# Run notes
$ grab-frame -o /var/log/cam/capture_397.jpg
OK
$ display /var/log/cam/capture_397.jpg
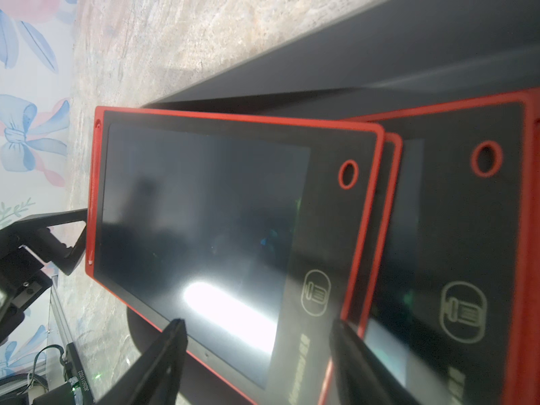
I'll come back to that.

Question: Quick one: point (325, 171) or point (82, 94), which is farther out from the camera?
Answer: Point (82, 94).

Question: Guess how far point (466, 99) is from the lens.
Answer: About 8.9 centimetres.

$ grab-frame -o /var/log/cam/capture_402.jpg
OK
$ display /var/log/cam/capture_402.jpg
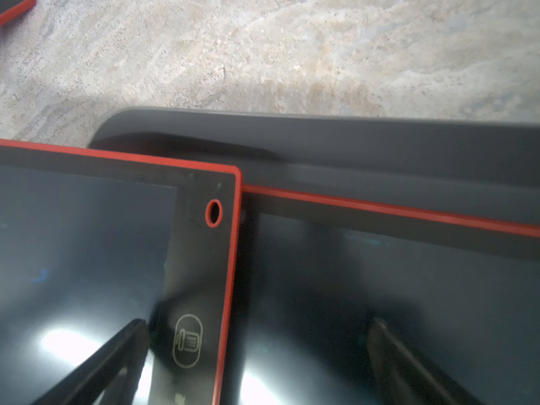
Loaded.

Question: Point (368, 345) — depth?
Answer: About 9.1 centimetres.

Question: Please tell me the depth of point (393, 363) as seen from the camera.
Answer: About 7.7 centimetres.

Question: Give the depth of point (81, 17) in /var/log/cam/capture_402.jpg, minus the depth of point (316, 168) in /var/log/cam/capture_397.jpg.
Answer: 7.9 centimetres.

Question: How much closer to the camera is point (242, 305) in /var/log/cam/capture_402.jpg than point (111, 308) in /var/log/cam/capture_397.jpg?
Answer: 24.3 centimetres.

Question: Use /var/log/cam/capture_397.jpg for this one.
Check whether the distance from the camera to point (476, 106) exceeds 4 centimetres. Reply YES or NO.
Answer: YES.

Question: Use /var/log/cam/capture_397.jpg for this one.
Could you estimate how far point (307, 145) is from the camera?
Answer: About 10.3 centimetres.

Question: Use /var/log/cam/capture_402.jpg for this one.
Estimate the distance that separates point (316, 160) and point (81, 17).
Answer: About 22.8 centimetres.

